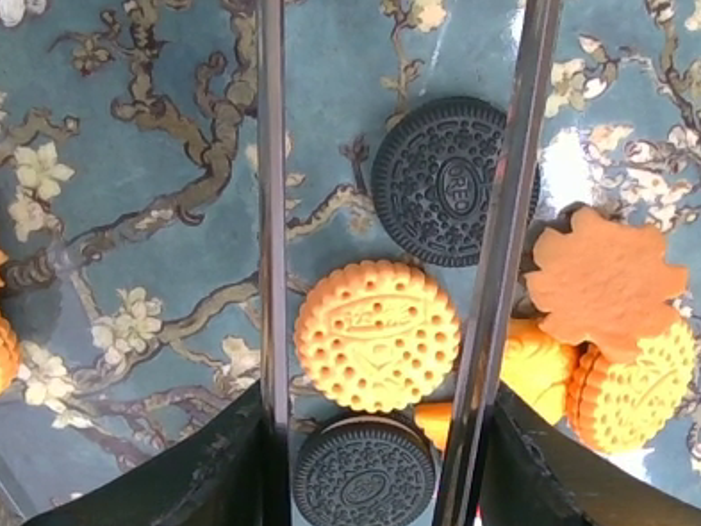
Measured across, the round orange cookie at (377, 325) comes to 4.7cm.
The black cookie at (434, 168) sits 18.5cm from the camera.
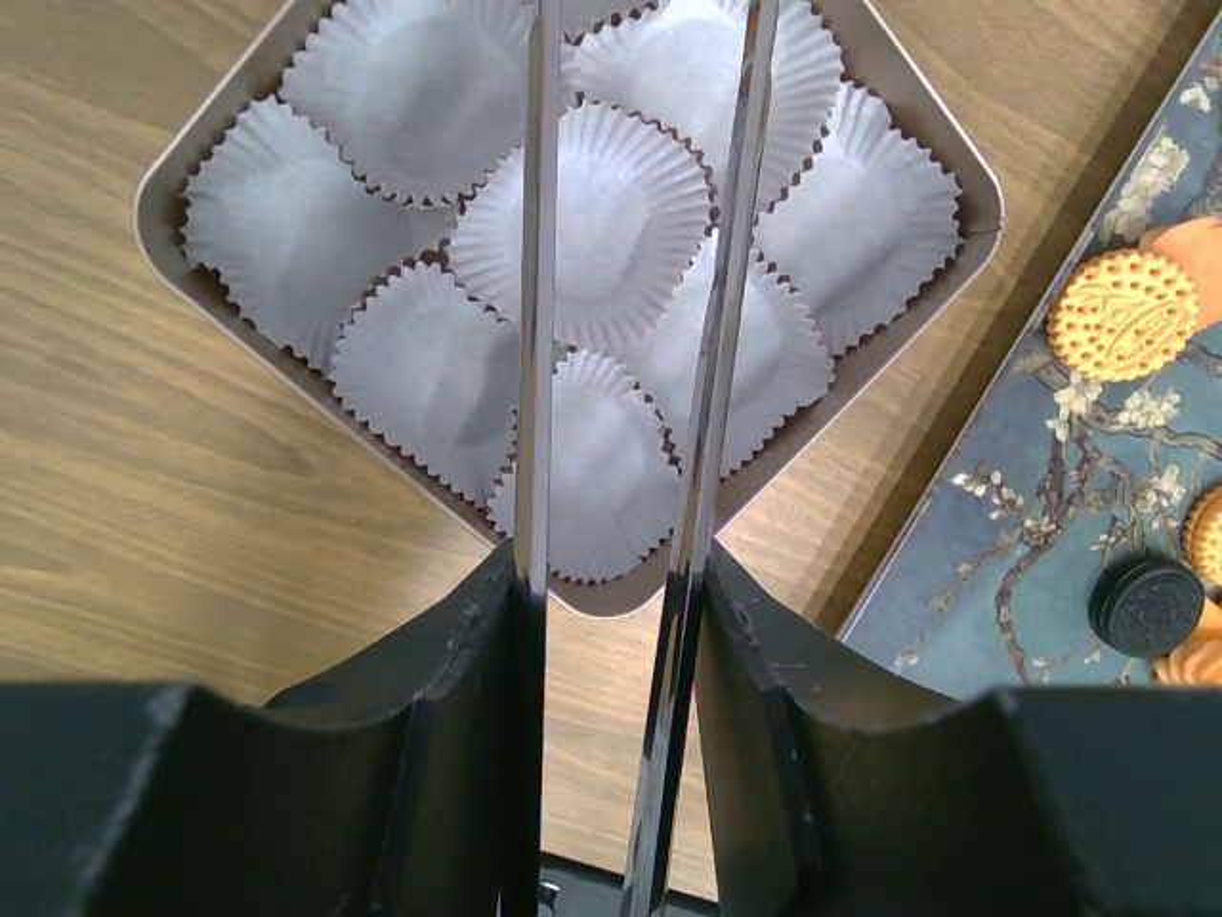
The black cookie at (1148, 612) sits 31.7cm from the camera.
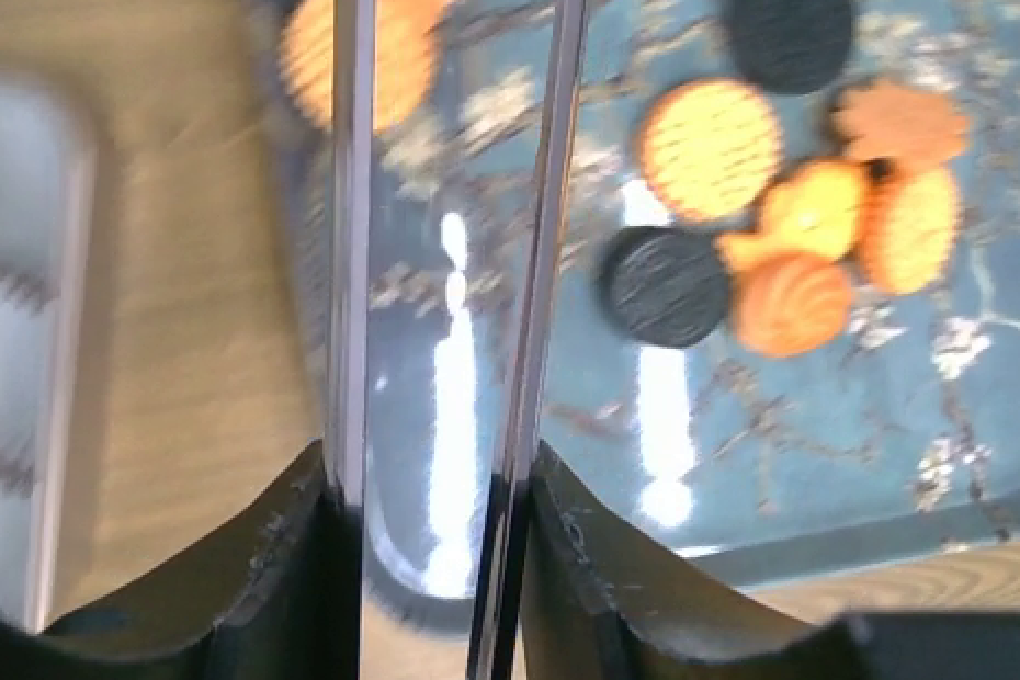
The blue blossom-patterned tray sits 34.3cm from the camera.
